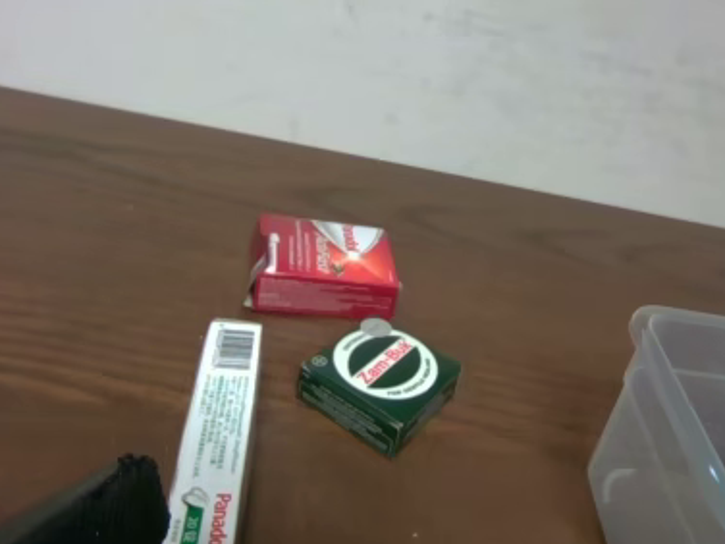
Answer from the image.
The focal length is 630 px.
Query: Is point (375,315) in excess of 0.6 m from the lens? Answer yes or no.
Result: no
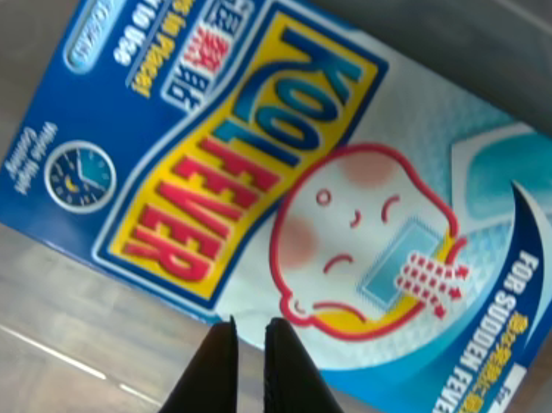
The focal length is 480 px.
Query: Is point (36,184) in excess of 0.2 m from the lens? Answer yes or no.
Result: no
